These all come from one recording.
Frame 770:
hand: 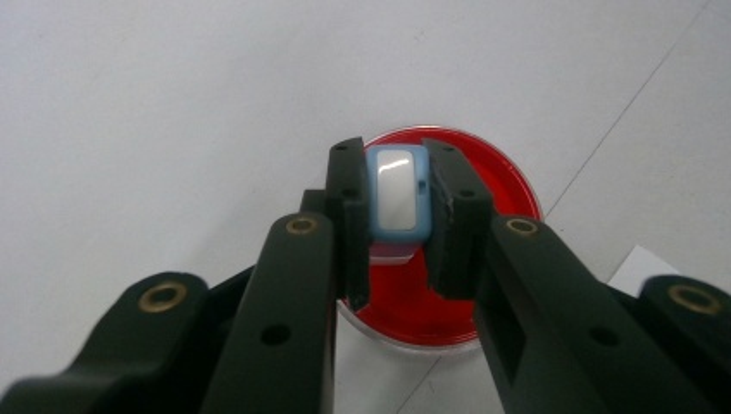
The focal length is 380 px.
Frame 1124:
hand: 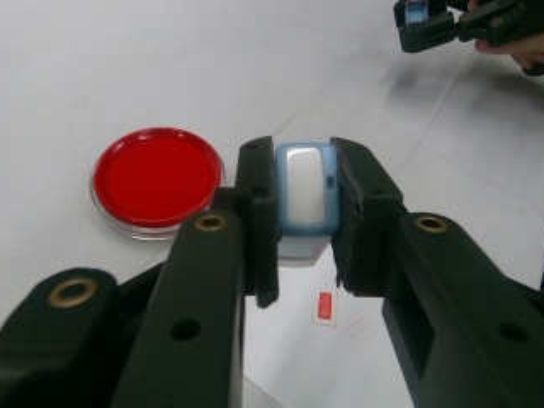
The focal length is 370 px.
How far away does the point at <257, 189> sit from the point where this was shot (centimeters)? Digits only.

8.8

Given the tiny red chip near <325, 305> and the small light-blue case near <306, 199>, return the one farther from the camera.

tiny red chip

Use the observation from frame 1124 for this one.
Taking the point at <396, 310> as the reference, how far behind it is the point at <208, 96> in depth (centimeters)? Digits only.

20.7

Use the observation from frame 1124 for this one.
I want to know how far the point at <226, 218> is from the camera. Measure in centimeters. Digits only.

8.1

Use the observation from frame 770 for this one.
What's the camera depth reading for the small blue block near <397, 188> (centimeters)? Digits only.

10.1

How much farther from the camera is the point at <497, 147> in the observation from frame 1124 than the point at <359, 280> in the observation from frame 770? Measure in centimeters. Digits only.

20.8

